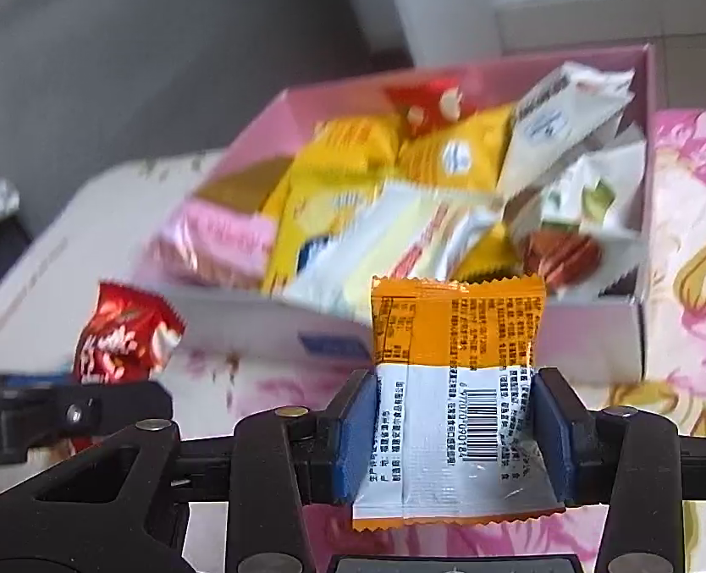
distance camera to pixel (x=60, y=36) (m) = 0.607
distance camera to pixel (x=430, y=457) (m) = 0.129
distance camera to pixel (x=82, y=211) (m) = 0.518
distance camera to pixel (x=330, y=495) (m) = 0.098
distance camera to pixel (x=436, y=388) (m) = 0.135
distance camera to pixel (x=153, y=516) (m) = 0.075
